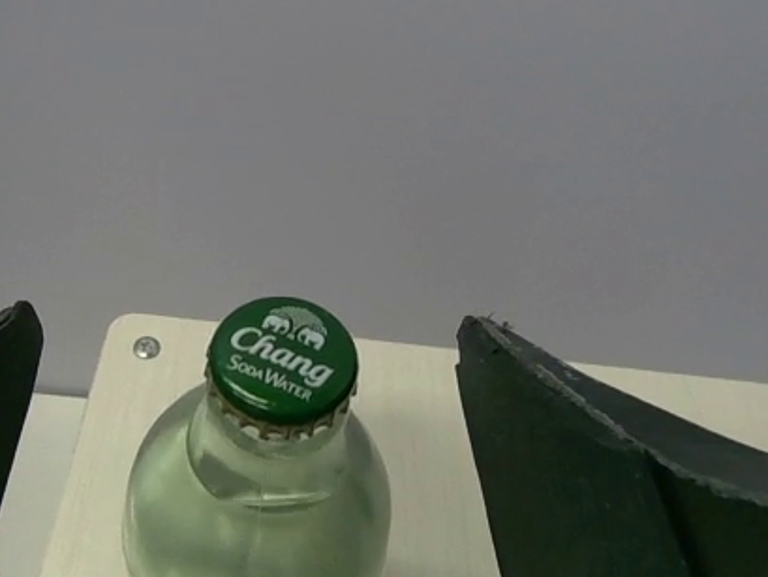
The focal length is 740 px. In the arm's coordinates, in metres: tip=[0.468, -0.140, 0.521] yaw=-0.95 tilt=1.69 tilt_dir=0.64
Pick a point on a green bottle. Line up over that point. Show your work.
Green bottle: at (260, 491)
Spot straight below the gripper: (245, 329)
Offset right in the picture ≈ 0.005 m
Offset up in the picture ≈ -0.027 m
Picture right, in the arm's axes = (cos(yaw), sin(yaw)) = (cos(-0.95), sin(-0.95)) = (0.582, -0.813)
Picture up, in the arm's axes = (-sin(yaw), cos(yaw)) = (0.813, 0.582)
Move = offset right × picture right + offset up × picture up = 0.005 × (0.582, -0.813) + (-0.027) × (0.813, 0.582) = (-0.019, -0.020) m
New position = tip + move = (0.468, -0.140) + (-0.019, -0.020) = (0.449, -0.160) m
Length of the move = √((-0.019)² + (-0.020)²) = 0.028 m
Lined up before moving (within 0.02 m)? 0.028 ≥ 0.02, so no
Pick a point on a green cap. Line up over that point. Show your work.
Green cap: at (280, 354)
Spot straight below the gripper: (245, 329)
Offset right in the picture ≈ 0.006 m
Offset up in the picture ≈ -0.016 m
Picture right, in the arm's axes = (cos(yaw), sin(yaw)) = (cos(-0.95), sin(-0.95)) = (0.582, -0.813)
Picture up, in the arm's axes = (-sin(yaw), cos(yaw)) = (0.813, 0.582)
Move = offset right × picture right + offset up × picture up = 0.006 × (0.582, -0.813) + (-0.016) × (0.813, 0.582) = (-0.010, -0.014) m
New position = tip + move = (0.468, -0.140) + (-0.010, -0.014) = (0.458, -0.154) m
Length of the move = √((-0.010)² + (-0.014)²) = 0.017 m
Lined up before moving (within 0.02 m)? 0.017 < 0.02, so yes
